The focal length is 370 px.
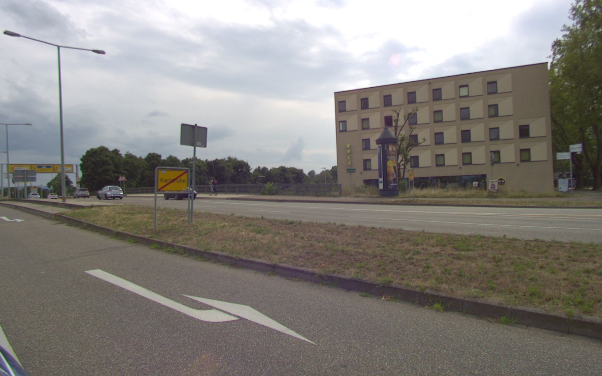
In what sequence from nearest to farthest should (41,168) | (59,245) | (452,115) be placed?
(59,245), (452,115), (41,168)

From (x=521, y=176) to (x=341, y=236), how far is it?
43.7 metres

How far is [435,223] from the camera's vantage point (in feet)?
35.8

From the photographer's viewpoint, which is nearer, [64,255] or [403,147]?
[64,255]

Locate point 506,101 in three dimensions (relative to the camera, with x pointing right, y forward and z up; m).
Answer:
(24.59, 44.05, 10.04)

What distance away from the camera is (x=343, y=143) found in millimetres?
51630

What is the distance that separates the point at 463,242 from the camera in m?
6.55

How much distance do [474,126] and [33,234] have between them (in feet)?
151

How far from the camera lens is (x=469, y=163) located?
45838 mm

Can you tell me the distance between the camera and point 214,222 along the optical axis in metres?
10.4

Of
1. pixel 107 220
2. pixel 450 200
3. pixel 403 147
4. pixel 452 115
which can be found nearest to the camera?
pixel 107 220

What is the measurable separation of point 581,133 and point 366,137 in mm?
37776

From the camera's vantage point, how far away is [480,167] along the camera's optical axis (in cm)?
4519

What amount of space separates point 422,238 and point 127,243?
730 cm

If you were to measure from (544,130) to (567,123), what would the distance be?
22186 millimetres

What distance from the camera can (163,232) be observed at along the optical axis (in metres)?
9.78

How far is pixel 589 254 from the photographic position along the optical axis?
5.40 m

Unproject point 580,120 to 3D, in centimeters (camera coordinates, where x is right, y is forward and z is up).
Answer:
(3848, 5092, 906)

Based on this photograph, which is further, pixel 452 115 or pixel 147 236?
pixel 452 115

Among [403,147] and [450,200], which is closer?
[450,200]

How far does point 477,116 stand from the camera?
148ft

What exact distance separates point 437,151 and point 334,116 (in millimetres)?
14521

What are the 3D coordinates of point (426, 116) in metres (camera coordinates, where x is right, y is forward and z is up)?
(16.26, 47.45, 8.98)
